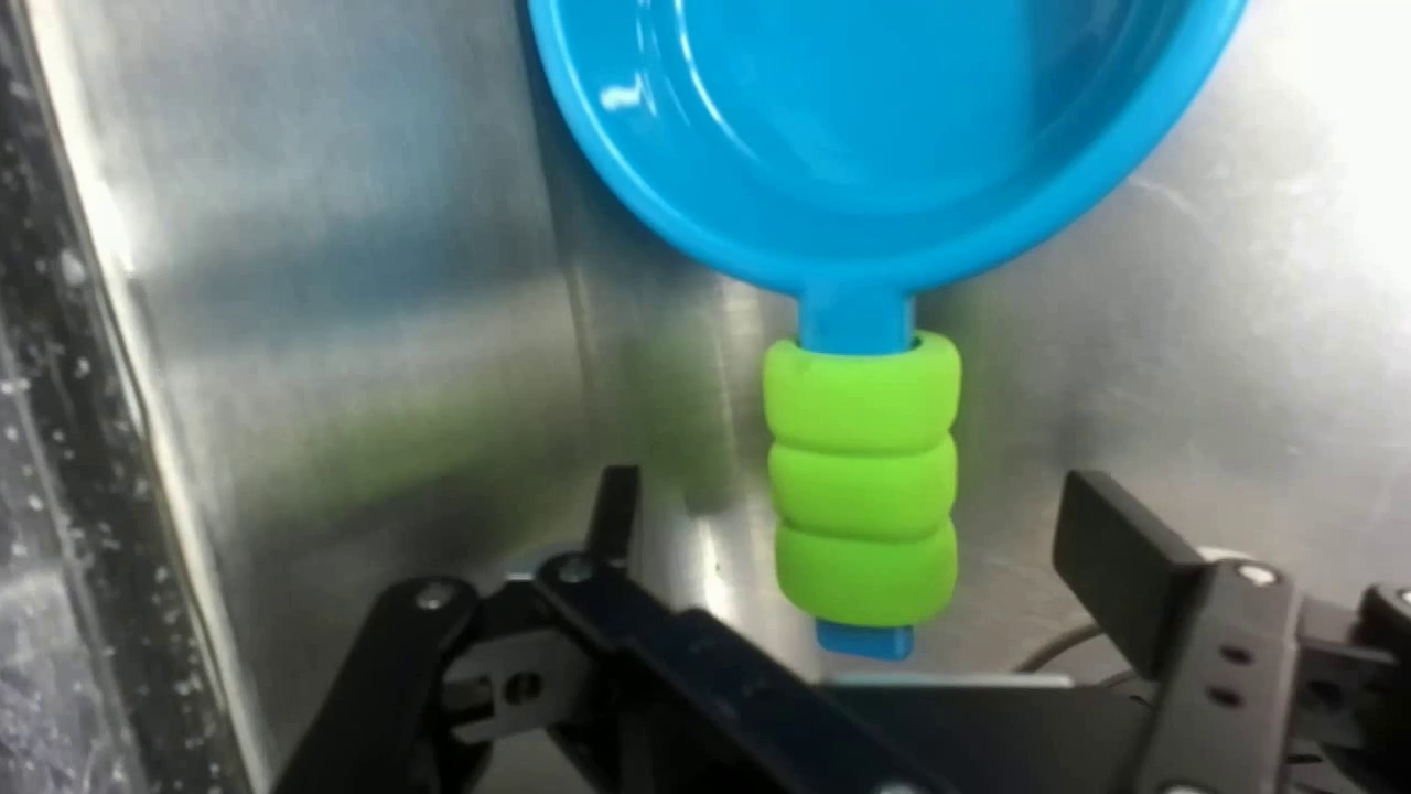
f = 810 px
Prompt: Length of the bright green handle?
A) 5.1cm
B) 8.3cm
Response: A

